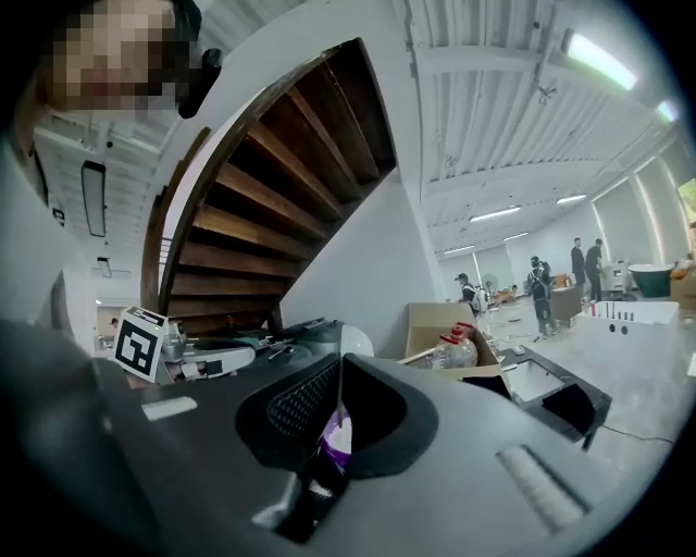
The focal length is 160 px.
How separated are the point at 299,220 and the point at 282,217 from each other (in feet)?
0.559

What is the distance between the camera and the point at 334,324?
1254mm

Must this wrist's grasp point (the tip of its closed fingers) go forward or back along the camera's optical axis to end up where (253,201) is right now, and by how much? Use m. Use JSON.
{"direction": "forward", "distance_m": 0.772}

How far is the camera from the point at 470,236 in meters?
3.631

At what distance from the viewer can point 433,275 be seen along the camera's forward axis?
145.7 cm

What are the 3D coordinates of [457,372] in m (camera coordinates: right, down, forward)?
(0.538, 0.480, 0.633)

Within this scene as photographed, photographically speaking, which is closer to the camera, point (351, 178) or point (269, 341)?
point (269, 341)

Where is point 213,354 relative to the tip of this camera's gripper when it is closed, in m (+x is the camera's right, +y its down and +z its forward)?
(-0.167, 0.054, 0.063)

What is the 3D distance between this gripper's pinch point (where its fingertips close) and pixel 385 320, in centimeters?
148.7

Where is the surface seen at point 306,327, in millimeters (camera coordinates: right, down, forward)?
(-293, 406, 1166)

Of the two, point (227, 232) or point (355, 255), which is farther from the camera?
point (355, 255)

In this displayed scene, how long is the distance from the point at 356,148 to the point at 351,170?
236mm

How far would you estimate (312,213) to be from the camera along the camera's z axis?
1439 mm

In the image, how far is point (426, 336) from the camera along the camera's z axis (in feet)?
3.893

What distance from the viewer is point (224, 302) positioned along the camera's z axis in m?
1.353

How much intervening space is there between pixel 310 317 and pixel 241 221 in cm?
117.2

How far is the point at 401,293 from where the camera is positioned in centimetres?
146.6

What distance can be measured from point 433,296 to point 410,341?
1.718 ft

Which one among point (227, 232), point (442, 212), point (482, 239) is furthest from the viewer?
point (482, 239)

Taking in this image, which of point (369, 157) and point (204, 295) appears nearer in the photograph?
point (204, 295)

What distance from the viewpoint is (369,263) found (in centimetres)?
157.1

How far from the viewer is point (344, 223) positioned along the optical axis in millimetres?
1638

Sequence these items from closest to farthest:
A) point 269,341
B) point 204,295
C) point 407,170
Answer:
point 269,341 → point 204,295 → point 407,170

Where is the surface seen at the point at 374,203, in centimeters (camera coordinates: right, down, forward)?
(29.3, -70.1, 158.3)

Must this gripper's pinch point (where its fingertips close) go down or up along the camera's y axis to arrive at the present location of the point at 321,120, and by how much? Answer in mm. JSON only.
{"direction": "up", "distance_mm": 1030}

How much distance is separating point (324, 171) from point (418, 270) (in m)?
1.155

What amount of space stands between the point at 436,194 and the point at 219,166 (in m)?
2.260
